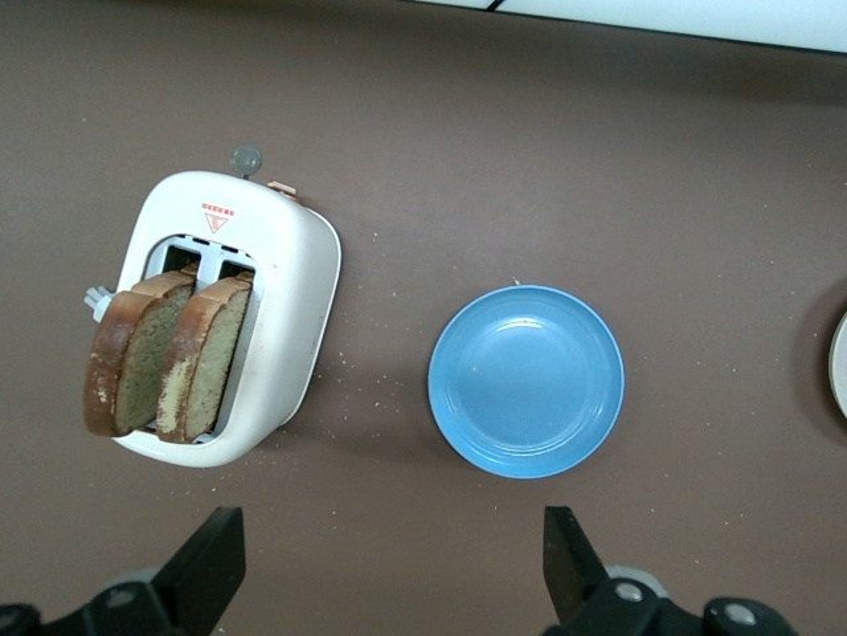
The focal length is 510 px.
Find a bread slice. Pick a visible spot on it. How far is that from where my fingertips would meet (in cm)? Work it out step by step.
Where the fingertips would meet: pixel (395, 517), depth ≈ 16.4 cm
Bread slice: pixel (209, 321), depth ≈ 31.1 cm
Forward = object depth - fingertip depth = 31.1 - 16.4 = 14.7 cm
Right of the fingertips ≈ -12.2 cm
Down from the fingertips ≈ -6.4 cm
Straight-line distance = sqrt(forward^2 + right^2 + down^2) = sqrt(14.7^2 + (-12.2)^2 + (-6.4)^2) = 20.1 cm
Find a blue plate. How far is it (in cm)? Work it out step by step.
Location: (524, 365)
Edges: (429, 381), (624, 381)
Size in the image = 624 - 429 = 195 px
Actual size ≈ 19.7 cm
Depth = focal length * actual size / size in the image = 510 * 19.7 / 195 = 51.5 cm
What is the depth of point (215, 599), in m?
0.130
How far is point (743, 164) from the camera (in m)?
0.531
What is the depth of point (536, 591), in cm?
55.7
